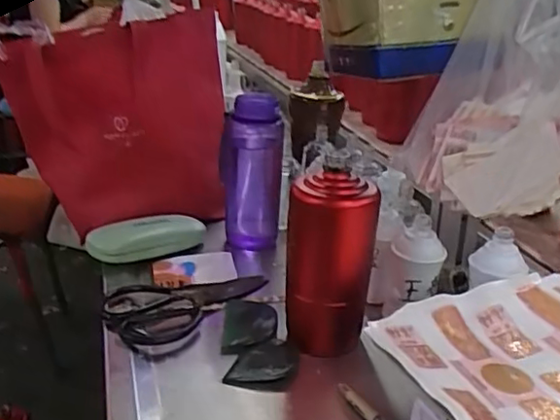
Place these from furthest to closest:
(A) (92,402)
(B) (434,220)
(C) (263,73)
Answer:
(C) (263,73) > (A) (92,402) > (B) (434,220)

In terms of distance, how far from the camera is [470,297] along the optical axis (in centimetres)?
58.2

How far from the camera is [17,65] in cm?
73.9

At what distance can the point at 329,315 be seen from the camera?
1.903 ft

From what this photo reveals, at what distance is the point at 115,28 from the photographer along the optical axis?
737 mm

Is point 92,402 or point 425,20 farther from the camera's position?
point 92,402

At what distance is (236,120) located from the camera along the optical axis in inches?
28.69

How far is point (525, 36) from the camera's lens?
511 mm

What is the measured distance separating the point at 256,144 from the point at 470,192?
28.1 cm

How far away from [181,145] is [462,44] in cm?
40.0

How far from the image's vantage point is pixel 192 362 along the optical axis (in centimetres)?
57.6

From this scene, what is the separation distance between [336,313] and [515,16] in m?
0.31

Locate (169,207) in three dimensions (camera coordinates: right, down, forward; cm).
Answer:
(-14.6, -0.3, 80.5)

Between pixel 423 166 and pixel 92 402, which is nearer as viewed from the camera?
pixel 423 166

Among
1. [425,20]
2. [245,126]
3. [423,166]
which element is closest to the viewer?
[425,20]

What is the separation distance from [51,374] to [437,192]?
120.1 centimetres

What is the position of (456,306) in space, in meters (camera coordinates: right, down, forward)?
(0.165, 0.091, 0.573)

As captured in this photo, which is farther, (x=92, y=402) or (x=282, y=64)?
(x=282, y=64)

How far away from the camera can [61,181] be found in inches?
30.72

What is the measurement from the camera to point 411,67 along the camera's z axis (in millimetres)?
566

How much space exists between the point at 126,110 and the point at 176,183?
11.3cm

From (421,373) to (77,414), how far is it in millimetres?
1142

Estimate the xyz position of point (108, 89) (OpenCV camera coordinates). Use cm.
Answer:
(-21.1, -14.7, 74.4)
